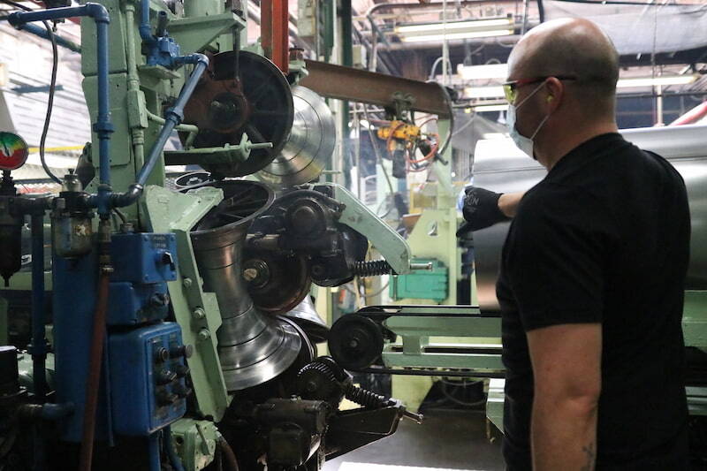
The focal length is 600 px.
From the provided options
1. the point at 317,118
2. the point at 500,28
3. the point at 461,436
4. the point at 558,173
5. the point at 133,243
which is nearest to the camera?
the point at 558,173

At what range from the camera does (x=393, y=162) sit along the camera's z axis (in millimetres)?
5906

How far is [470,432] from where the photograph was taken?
5.20 meters

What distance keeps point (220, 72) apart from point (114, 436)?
147cm

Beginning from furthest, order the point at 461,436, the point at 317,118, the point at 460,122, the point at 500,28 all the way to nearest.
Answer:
1. the point at 460,122
2. the point at 500,28
3. the point at 461,436
4. the point at 317,118

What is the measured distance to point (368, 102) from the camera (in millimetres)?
4047

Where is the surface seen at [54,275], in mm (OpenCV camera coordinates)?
(-939, 125, 1896)

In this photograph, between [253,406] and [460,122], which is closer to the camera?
[253,406]

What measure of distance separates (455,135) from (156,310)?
686 cm

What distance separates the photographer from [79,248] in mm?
1761

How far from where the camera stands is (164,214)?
2.07 m

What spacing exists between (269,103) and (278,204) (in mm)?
449

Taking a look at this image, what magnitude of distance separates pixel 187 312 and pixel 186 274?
0.14 m

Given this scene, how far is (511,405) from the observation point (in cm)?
125

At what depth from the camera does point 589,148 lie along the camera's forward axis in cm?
114

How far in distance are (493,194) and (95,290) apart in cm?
129

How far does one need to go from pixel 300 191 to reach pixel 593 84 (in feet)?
5.57

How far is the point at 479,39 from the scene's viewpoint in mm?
9742

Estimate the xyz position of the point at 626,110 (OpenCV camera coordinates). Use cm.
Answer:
(541, -249, 1199)

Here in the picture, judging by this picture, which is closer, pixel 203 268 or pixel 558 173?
pixel 558 173

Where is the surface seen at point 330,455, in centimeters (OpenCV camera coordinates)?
(-11, 104, 286)

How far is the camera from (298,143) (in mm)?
2971

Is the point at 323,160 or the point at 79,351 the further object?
the point at 323,160
